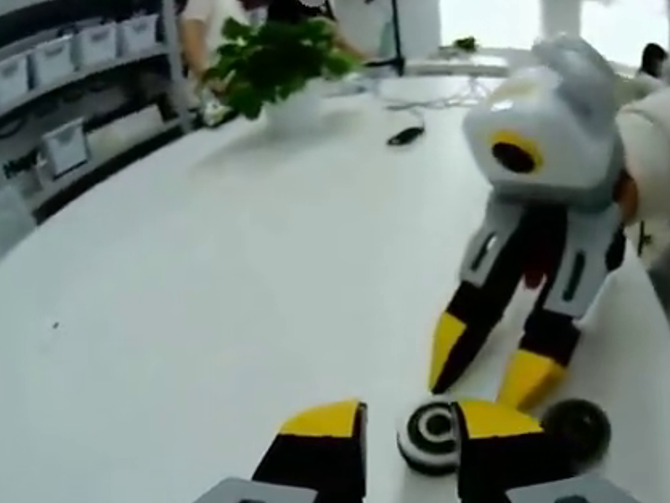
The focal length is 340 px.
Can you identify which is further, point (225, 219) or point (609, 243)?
point (225, 219)

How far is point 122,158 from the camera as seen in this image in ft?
6.272

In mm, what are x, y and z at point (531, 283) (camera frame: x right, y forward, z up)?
(126, 195, -22)

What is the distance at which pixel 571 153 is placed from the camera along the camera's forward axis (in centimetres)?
11.9

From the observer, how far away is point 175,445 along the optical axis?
0.177m

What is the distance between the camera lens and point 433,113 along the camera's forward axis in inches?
31.32

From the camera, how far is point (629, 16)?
2490mm

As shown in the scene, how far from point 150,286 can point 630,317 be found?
451mm

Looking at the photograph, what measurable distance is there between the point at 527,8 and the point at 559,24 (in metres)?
0.499

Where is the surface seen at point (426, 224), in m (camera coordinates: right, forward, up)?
(0.095, 0.345, 0.029)

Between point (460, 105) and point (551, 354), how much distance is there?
895mm

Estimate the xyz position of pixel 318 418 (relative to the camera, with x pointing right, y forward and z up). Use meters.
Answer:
(-0.007, 0.093, -0.049)

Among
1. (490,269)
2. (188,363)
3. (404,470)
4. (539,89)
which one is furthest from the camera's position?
(188,363)

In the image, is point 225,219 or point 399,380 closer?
point 399,380

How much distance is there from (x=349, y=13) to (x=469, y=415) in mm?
4986

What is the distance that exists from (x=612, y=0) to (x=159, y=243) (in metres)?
5.579

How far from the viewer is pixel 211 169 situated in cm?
65.6

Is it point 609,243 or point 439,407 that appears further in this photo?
point 439,407

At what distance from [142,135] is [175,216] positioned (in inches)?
83.34

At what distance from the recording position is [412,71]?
2876 millimetres

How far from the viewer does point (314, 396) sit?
20.0 cm

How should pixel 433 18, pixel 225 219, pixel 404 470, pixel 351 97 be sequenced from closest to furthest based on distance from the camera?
pixel 404 470
pixel 225 219
pixel 351 97
pixel 433 18

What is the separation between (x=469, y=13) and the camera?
3.523 meters
